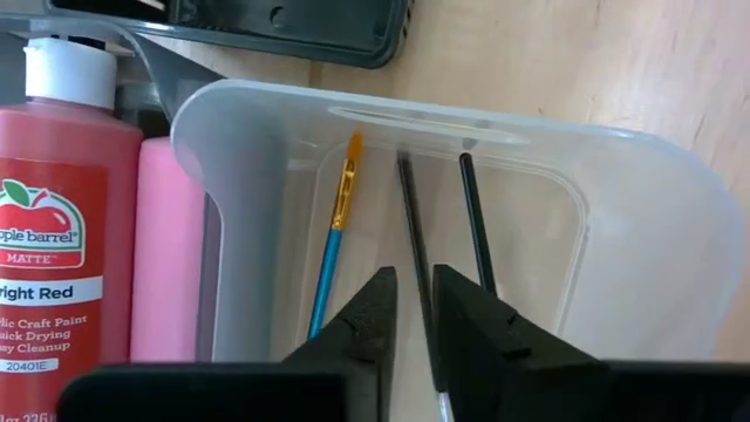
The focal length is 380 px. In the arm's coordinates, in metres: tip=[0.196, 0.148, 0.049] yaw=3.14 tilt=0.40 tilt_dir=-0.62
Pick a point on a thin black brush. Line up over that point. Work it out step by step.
Thin black brush: pixel (411, 215)
Spot straight below the gripper: (447, 241)
Error right in the picture ≈ -0.016 m
Error up in the picture ≈ 0.011 m
Picture right, in the arm's axes = (cos(yaw), sin(yaw)) = (cos(3.14), sin(3.14)) = (-1.000, 0.002)
Picture up, in the arm's axes = (-sin(yaw), cos(yaw)) = (-0.002, -1.000)
Move = error right * picture right + error up * picture up = -0.016 * (-1.000, 0.002) + 0.011 * (-0.002, -1.000) = (0.016, -0.011) m
Goal = tip + move = (0.196, 0.148) + (0.016, -0.011) = (0.212, 0.137) m
Distance to move = sqrt(0.016^2 + (-0.011)^2) = 0.019 m
Lined up to begin with (within 0.02 m)? 0.019 < 0.02, so yes
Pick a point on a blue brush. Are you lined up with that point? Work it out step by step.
Blue brush: pixel (334, 251)
Spot straight below the gripper: (447, 241)
Error right in the picture ≈ -0.052 m
Error up in the picture ≈ -0.007 m
Picture right, in the arm's axes = (cos(yaw), sin(yaw)) = (cos(3.14), sin(3.14)) = (-1.000, 0.002)
Picture up, in the arm's axes = (-sin(yaw), cos(yaw)) = (-0.002, -1.000)
Move = error right * picture right + error up * picture up = -0.052 * (-1.000, 0.002) + (-0.007) * (-0.002, -1.000) = (0.052, 0.007) m
Goal = tip + move = (0.196, 0.148) + (0.052, 0.007) = (0.248, 0.155) m
Distance to move = sqrt(0.052^2 + 0.007^2) = 0.052 m
Lined up (within 0.02 m)? 0.052 >= 0.02, so no
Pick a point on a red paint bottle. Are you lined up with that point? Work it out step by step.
Red paint bottle: pixel (53, 236)
Spot straight below the gripper: (447, 241)
Error right in the picture ≈ -0.126 m
Error up in the picture ≈ 0.009 m
Picture right, in the arm's axes = (cos(yaw), sin(yaw)) = (cos(3.14), sin(3.14)) = (-1.000, 0.002)
Picture up, in the arm's axes = (-sin(yaw), cos(yaw)) = (-0.002, -1.000)
Move = error right * picture right + error up * picture up = -0.126 * (-1.000, 0.002) + 0.009 * (-0.002, -1.000) = (0.126, -0.009) m
Goal = tip + move = (0.196, 0.148) + (0.126, -0.009) = (0.322, 0.139) m
Distance to move = sqrt(0.126^2 + (-0.009)^2) = 0.126 m
Lined up (within 0.02 m)? 0.126 >= 0.02, so no
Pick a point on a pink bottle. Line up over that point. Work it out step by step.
Pink bottle: pixel (170, 258)
Spot straight below the gripper: (447, 241)
Error right in the picture ≈ -0.098 m
Error up in the picture ≈ -0.002 m
Picture right, in the arm's axes = (cos(yaw), sin(yaw)) = (cos(3.14), sin(3.14)) = (-1.000, 0.002)
Picture up, in the arm's axes = (-sin(yaw), cos(yaw)) = (-0.002, -1.000)
Move = error right * picture right + error up * picture up = -0.098 * (-1.000, 0.002) + (-0.002) * (-0.002, -1.000) = (0.098, 0.002) m
Goal = tip + move = (0.196, 0.148) + (0.098, 0.002) = (0.294, 0.150) m
Distance to move = sqrt(0.098^2 + 0.002^2) = 0.098 m
Lined up to begin with (within 0.02 m)? 0.098 >= 0.02, so no
